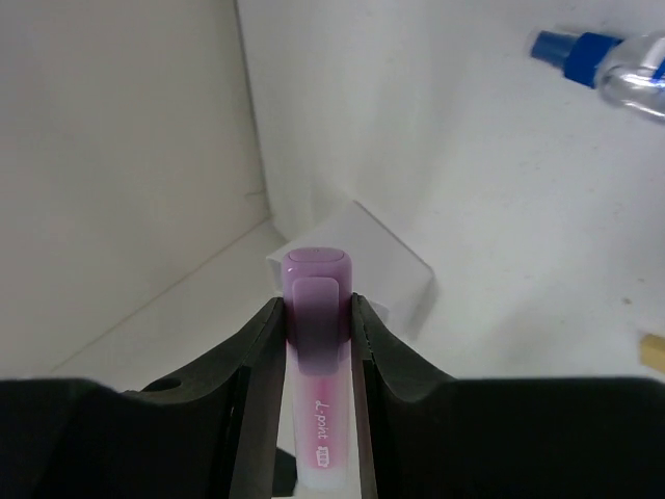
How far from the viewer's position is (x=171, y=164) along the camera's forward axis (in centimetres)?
62.9

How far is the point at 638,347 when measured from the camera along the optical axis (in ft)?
0.967

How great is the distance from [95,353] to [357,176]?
2.166ft

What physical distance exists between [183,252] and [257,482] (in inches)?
30.71

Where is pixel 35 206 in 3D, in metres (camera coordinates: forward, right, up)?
(0.514, -0.378, 0.058)

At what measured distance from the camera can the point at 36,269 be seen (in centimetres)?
58.7

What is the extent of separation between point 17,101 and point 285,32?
0.284m

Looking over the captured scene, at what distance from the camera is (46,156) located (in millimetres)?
478

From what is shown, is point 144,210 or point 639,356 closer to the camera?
point 639,356

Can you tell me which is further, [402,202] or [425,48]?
[402,202]

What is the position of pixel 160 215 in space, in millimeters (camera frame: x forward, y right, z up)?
(692, -294, 62)

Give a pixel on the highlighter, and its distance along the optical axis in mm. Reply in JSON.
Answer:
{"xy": [317, 353], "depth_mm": 146}

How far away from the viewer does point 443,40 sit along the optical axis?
0.917 ft

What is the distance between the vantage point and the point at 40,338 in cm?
69.5

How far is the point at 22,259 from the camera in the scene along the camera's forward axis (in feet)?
1.826

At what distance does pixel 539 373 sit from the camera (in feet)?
1.372

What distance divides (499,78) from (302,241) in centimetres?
28.2

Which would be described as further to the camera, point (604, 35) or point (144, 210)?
point (144, 210)
